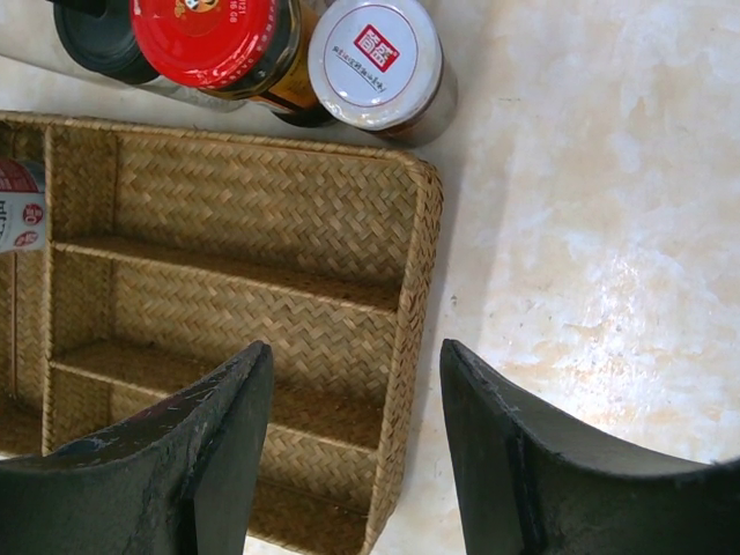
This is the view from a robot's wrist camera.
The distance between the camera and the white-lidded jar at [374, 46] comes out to 22.4 centimetres.
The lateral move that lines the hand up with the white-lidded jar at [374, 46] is 0.6 centimetres to the right.
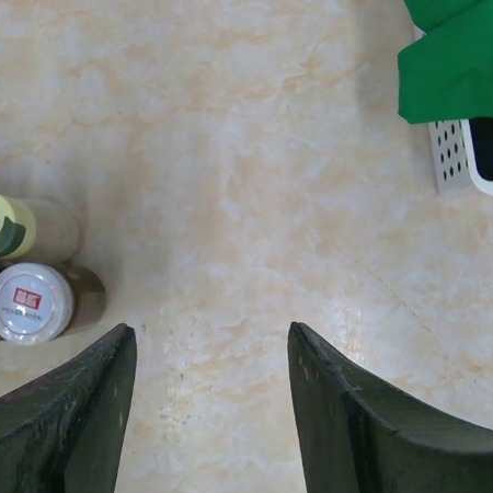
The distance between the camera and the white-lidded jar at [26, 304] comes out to 34.6 centimetres.
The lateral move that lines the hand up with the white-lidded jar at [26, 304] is 14.0 centimetres to the left.
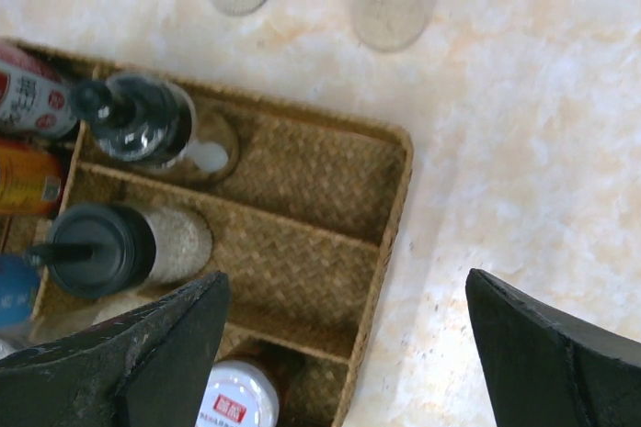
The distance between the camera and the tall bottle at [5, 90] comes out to 27.1 centimetres.
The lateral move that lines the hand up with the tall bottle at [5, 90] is 23.9 centimetres to the left.
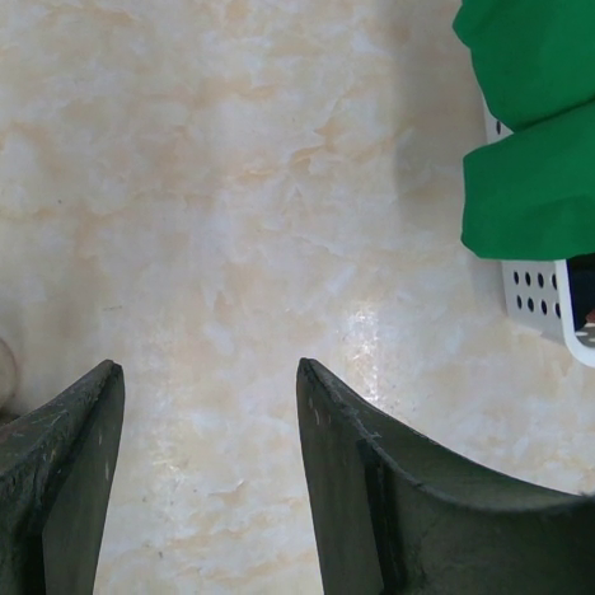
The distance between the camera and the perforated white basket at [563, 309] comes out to 26.9 centimetres.
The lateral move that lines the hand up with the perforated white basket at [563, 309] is 17.1 centimetres to the right.
